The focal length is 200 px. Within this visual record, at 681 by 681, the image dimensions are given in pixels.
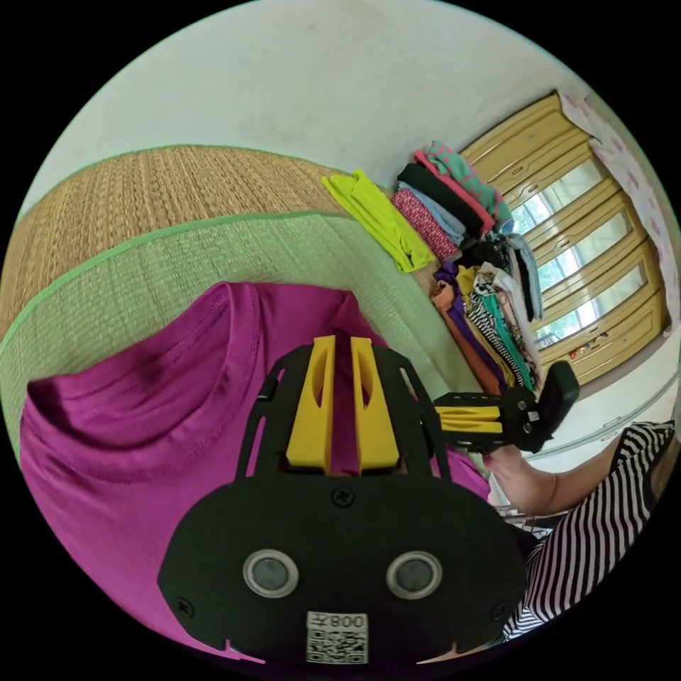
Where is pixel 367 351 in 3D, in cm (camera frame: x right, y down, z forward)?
(1.3, 0.2, 10.9)

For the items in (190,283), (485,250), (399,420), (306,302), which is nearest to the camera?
(399,420)

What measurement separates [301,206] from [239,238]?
0.165 meters

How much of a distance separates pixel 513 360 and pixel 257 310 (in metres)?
0.602

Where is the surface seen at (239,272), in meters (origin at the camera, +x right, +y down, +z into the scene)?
(-0.111, -0.080, 0.189)

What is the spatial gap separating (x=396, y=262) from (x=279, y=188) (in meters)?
0.291

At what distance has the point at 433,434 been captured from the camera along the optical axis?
0.230ft

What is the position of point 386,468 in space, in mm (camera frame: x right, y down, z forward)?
(15, 42, 62)

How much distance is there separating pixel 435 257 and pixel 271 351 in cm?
75.1

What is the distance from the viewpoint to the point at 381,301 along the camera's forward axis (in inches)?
12.97

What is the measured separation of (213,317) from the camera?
0.149m

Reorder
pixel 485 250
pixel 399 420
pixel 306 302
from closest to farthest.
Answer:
1. pixel 399 420
2. pixel 306 302
3. pixel 485 250

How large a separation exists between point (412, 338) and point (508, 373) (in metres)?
0.380

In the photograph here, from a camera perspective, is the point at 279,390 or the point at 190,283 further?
the point at 190,283

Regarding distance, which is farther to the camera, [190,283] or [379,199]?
[379,199]

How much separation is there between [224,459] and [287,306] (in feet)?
0.513

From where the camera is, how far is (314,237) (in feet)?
0.932

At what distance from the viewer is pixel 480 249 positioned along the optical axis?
643mm

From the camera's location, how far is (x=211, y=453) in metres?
0.120

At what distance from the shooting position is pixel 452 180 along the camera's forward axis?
54.2cm

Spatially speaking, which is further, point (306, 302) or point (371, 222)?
point (371, 222)

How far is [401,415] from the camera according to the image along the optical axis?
7.7 centimetres

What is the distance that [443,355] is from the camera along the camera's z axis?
411 millimetres
